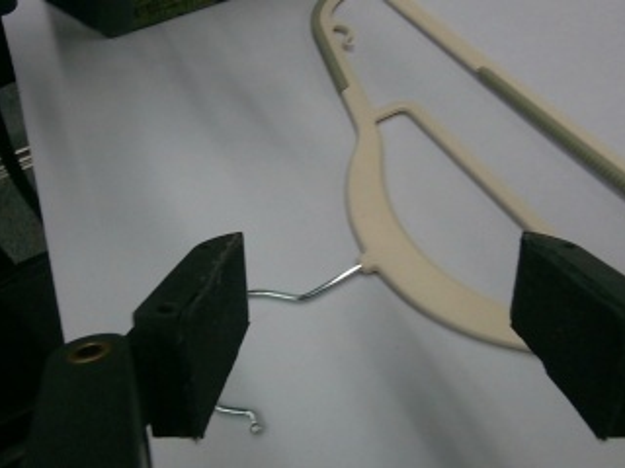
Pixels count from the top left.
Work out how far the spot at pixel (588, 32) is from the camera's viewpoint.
From the viewpoint of this photo, the spot at pixel (588, 32) is 246 mm away.
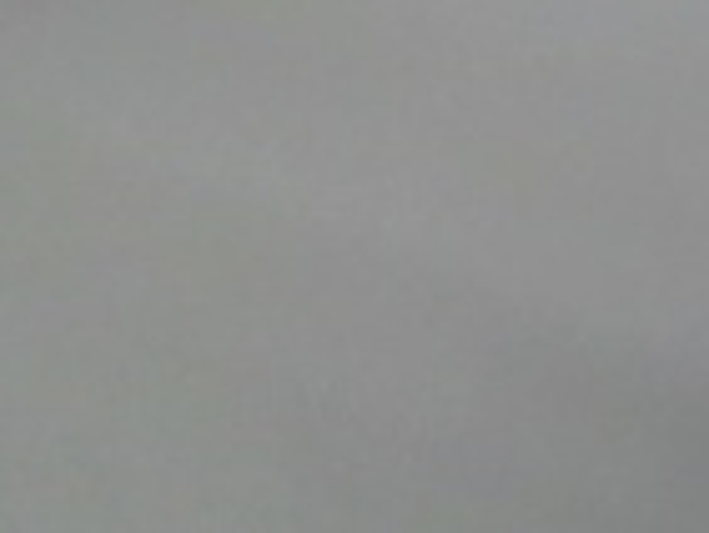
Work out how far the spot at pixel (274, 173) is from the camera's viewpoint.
From the viewpoint of this photo, the spot at pixel (274, 173) is 313 mm away.
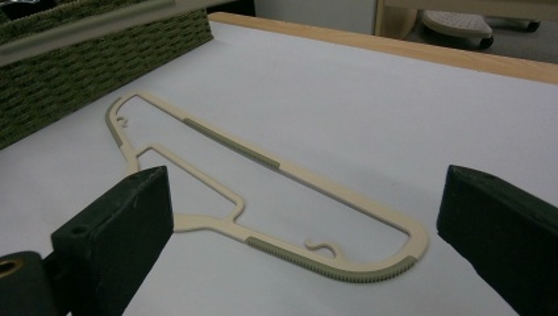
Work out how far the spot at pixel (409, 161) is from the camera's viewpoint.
From the viewpoint of this photo, the spot at pixel (409, 161) is 259 mm away.
